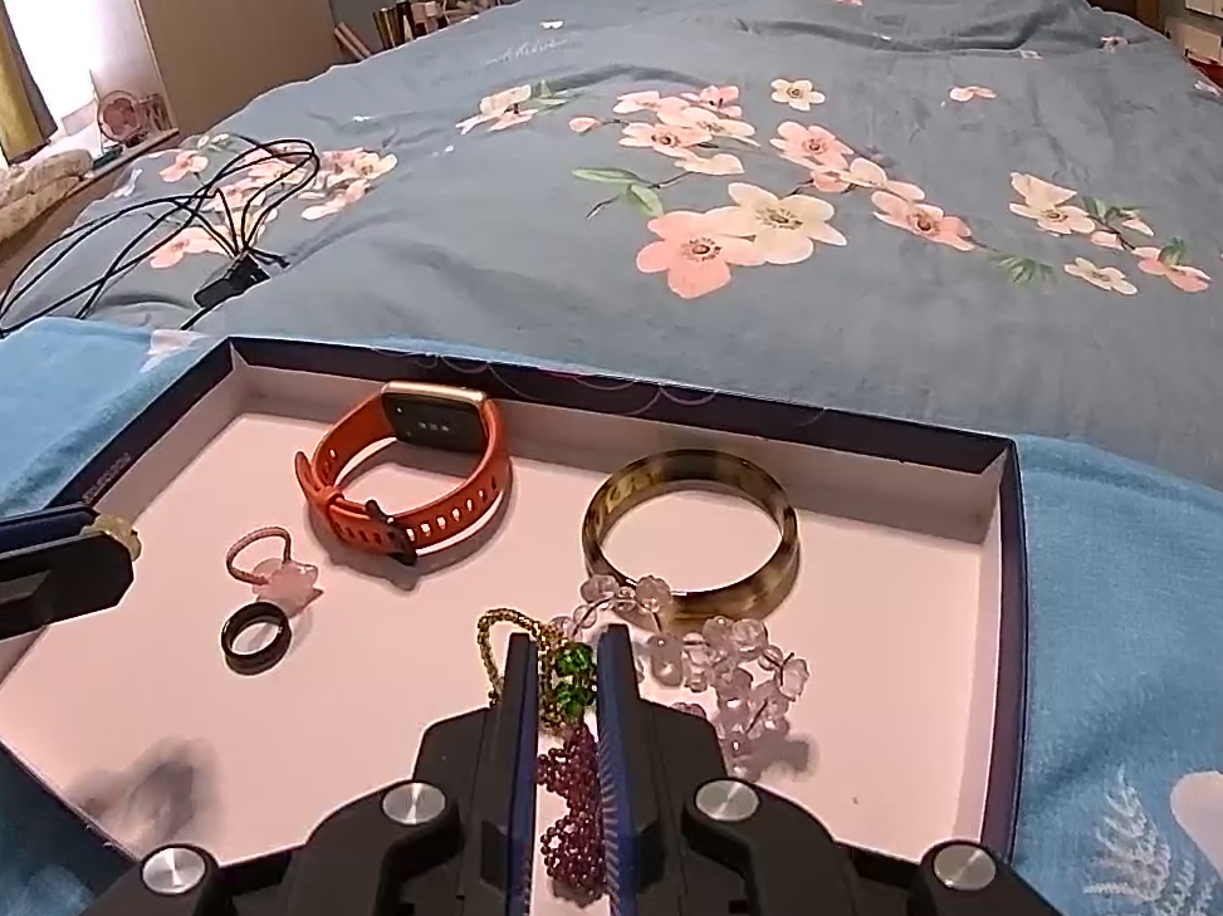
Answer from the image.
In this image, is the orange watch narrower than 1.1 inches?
no
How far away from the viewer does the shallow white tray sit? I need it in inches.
8.0 inches
